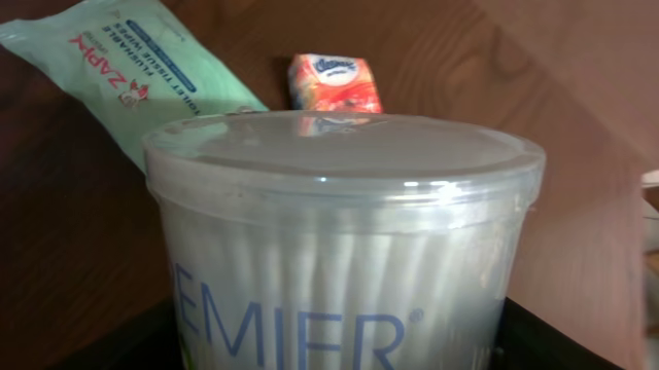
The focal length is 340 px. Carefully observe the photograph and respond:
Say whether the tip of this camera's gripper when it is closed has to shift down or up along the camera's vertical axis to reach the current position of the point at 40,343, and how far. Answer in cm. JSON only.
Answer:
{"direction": "down", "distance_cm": 3.2}

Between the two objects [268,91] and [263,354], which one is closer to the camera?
[263,354]

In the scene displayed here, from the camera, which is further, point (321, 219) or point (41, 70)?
point (41, 70)

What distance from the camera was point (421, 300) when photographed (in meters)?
0.061

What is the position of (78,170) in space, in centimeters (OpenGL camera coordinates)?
(-12.7, 0.8, -16.5)

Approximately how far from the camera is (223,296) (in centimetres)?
6.0

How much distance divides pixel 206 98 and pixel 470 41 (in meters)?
0.304

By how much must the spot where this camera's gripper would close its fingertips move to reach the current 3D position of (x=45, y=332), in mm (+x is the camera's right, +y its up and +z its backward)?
(-119, -28, -44)

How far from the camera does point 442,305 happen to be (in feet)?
0.207

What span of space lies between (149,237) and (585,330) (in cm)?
33.6

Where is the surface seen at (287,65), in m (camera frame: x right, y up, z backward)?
(-0.032, 0.088, -0.244)

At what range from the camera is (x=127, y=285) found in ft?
0.514

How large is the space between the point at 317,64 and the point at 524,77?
289mm

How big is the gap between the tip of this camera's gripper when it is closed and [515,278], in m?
0.224

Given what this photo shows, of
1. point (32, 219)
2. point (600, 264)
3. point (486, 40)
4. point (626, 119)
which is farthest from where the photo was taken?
point (626, 119)

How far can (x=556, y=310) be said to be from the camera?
270 mm

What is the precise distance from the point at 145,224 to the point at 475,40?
0.368 m

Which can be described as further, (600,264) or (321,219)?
(600,264)

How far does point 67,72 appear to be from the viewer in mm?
158

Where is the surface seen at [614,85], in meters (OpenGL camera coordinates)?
(0.339, 0.120, -0.398)

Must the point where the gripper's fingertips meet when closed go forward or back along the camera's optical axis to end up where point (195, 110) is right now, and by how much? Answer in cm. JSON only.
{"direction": "forward", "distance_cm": 7.9}

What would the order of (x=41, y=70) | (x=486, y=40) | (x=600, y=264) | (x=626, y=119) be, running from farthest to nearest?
(x=626, y=119)
(x=486, y=40)
(x=600, y=264)
(x=41, y=70)

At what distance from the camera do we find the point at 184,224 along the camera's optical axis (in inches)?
2.38

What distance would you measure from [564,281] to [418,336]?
29.6 centimetres

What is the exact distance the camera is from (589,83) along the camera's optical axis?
405mm

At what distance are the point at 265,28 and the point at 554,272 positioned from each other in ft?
1.022

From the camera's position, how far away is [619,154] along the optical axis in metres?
0.415
